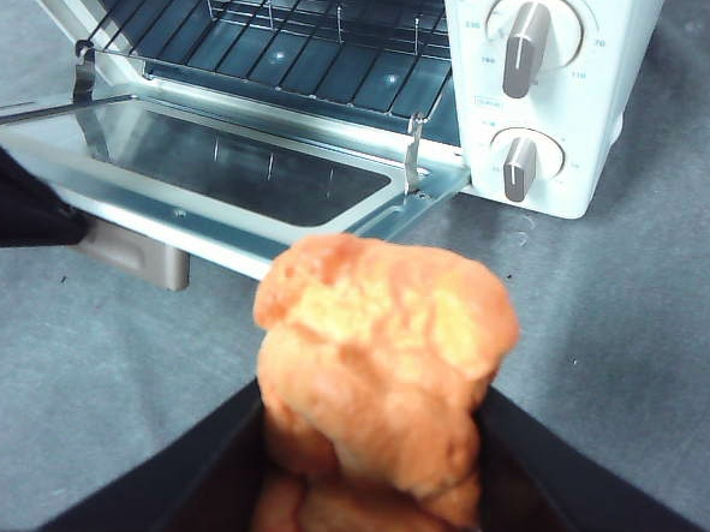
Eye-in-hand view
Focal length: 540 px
Based on this photo, what's the distance between pixel (287, 172) and pixel (96, 275)?
A) 474 mm B) 310 mm C) 203 mm
C) 203 mm
If you measured straight from pixel (394, 157) to pixel (66, 395) with a ruler, what would you get?
A) 264 mm B) 79 mm C) 145 mm D) 482 mm
A) 264 mm
distance camera pixel (421, 203)
A) 258 mm B) 394 mm
A) 258 mm
I'm trying to figure out if pixel (66, 395) or pixel (481, 189) is closer to the camera. Which?
A) pixel (481, 189) B) pixel (66, 395)
A) pixel (481, 189)
I want to know how far pixel (394, 157) is from the camera.
A) 179 mm B) 333 mm
B) 333 mm
What depth does the camera see pixel (96, 275) at?
A) 403 mm B) 234 mm C) 136 mm
A) 403 mm
